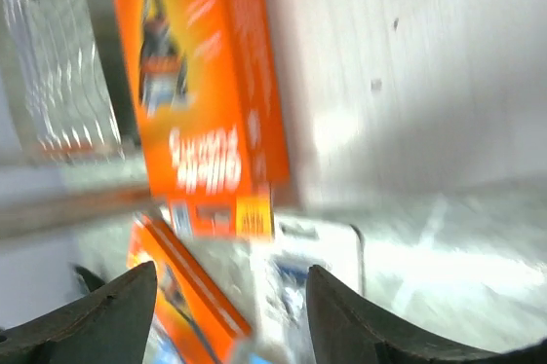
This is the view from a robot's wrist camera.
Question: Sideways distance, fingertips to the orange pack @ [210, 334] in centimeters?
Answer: 2.6 centimeters to the left

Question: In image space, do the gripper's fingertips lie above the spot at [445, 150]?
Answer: no

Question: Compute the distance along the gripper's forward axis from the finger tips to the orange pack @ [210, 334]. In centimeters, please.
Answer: 7.2 centimeters

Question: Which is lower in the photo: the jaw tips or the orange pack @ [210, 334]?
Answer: the orange pack @ [210, 334]

